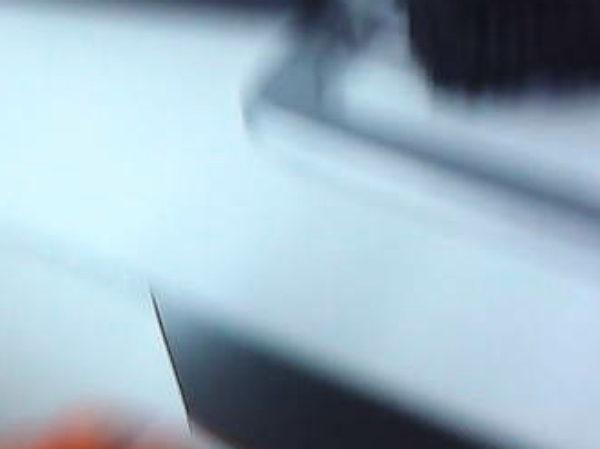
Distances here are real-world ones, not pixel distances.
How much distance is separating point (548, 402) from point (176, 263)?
0.339ft

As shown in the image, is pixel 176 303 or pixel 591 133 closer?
pixel 176 303

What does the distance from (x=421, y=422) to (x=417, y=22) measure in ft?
0.429

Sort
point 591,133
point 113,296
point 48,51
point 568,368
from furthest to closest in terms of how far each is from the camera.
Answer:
point 48,51, point 591,133, point 113,296, point 568,368

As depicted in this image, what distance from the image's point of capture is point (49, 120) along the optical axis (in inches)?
11.44

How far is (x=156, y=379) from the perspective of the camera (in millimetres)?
209

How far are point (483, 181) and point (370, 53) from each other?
7.2 cm

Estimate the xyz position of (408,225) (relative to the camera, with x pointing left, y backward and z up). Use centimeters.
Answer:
(-3.1, -24.2, 0.0)

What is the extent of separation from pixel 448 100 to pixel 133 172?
0.105 m

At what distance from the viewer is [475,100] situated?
0.873 ft

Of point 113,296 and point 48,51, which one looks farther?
point 48,51

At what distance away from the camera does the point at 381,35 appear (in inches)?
11.59

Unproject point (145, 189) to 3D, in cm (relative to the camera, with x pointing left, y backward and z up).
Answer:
(4.9, -26.1, 1.1)

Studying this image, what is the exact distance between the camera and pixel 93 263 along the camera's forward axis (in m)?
0.239

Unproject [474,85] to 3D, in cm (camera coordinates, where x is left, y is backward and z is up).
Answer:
(-5.3, -25.7, 4.2)

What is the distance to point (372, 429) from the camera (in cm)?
19.7

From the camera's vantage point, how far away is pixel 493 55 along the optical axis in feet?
0.826

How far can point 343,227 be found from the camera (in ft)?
0.799

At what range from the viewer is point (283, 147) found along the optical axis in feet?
0.871

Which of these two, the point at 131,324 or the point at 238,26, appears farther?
the point at 238,26

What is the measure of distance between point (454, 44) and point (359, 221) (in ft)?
0.209

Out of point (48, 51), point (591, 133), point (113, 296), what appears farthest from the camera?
point (48, 51)

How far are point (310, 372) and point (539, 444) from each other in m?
0.053
